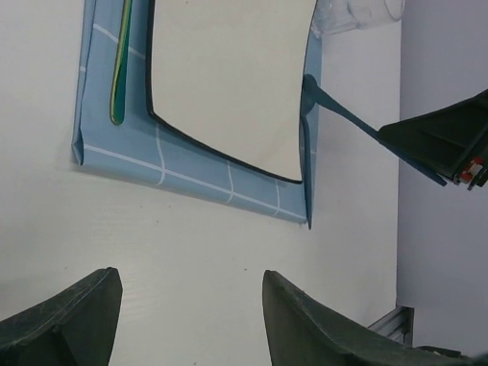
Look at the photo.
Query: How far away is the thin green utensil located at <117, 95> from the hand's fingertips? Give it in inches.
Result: 6.3 inches
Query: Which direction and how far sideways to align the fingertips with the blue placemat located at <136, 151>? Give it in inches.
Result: Left by 1.7 inches
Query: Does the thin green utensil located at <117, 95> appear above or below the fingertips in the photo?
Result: Above
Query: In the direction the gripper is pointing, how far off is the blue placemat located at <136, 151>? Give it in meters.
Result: 0.126 meters
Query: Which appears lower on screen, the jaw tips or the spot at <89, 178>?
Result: The jaw tips
